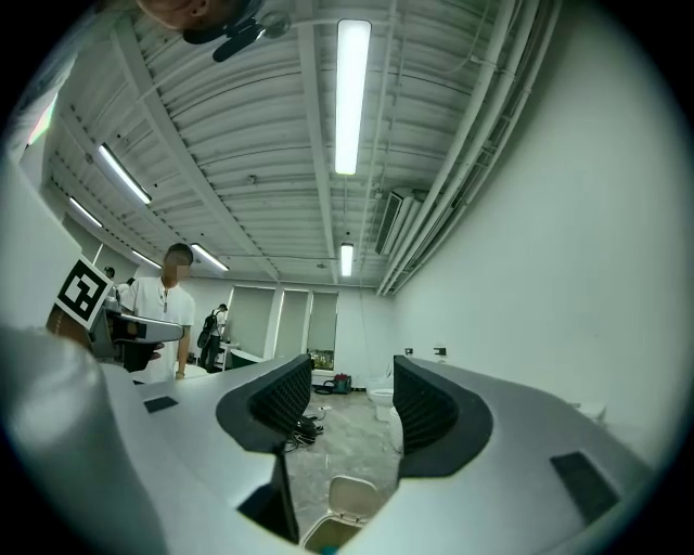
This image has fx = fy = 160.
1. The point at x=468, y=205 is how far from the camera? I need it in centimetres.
147.9 cm
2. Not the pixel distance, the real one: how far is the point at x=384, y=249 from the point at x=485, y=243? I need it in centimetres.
151.0 cm
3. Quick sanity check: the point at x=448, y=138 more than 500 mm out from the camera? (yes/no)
yes
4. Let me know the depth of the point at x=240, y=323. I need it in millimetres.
4097 mm
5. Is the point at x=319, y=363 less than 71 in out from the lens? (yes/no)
no
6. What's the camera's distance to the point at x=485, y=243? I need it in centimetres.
127.8 cm
